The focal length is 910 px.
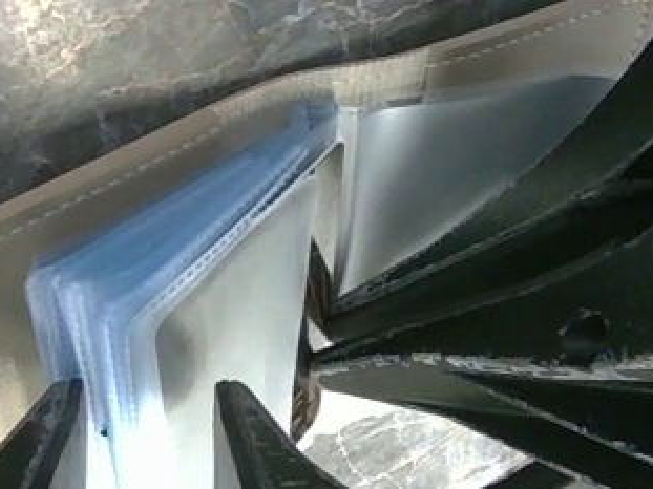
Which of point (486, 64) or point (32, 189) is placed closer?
point (32, 189)

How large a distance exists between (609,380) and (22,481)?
0.351 feet

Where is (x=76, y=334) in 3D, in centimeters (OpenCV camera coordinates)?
(-4.2, 1.5, 15.0)

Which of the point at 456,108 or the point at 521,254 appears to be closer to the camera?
the point at 521,254

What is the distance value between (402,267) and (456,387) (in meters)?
0.025

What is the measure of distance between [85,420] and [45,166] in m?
0.043

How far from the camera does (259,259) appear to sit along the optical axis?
0.547 ft

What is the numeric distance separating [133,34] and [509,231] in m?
0.071

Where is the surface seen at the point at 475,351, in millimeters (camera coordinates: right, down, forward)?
(24, 18, 159)

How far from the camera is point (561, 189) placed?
6.05 inches

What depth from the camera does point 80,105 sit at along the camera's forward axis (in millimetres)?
144

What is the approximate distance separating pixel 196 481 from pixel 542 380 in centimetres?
7.0

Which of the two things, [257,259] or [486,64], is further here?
[486,64]

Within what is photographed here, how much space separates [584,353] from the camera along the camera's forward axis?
13.8 centimetres

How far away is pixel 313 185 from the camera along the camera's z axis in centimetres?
17.6

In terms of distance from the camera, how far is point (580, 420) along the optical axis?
168 mm

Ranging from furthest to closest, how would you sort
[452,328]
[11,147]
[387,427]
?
1. [387,427]
2. [452,328]
3. [11,147]

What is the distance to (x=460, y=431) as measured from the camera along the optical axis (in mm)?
286

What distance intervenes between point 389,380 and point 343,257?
0.088 feet

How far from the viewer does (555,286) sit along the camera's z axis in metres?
0.148

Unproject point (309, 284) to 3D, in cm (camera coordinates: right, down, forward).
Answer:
(-0.4, 0.8, 18.6)

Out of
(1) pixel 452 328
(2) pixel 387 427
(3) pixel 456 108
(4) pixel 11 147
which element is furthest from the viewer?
(2) pixel 387 427

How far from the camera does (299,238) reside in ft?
0.576
